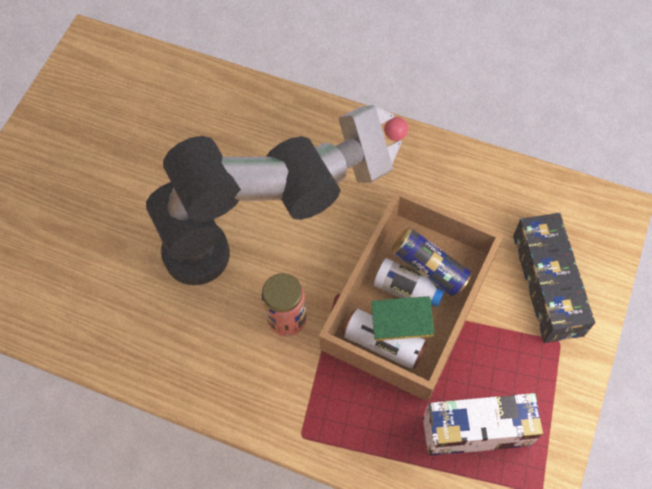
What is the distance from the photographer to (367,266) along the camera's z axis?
1423 mm

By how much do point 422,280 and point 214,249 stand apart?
366 mm

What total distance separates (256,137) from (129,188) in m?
0.259

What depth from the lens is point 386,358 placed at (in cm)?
138.3

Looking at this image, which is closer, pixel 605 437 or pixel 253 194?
pixel 253 194

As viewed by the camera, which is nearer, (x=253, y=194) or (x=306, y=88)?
(x=253, y=194)

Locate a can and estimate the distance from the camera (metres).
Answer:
(387, 348), 1.343 metres

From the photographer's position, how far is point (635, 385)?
2.079 metres

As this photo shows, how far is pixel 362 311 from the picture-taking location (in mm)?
1373

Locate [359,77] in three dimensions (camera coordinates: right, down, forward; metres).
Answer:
(0.103, -0.507, 2.499)

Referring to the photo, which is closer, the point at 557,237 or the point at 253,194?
the point at 253,194

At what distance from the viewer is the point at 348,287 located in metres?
1.361

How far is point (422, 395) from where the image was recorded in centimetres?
133.8

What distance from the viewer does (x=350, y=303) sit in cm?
142.5

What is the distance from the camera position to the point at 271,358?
1.391 metres

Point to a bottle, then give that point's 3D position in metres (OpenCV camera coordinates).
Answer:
(406, 283), at (0.135, 0.065, 1.384)

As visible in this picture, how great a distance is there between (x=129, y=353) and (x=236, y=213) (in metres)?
0.315

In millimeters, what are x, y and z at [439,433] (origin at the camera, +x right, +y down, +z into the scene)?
(171, 285, 1235)

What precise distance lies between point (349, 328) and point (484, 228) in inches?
11.38
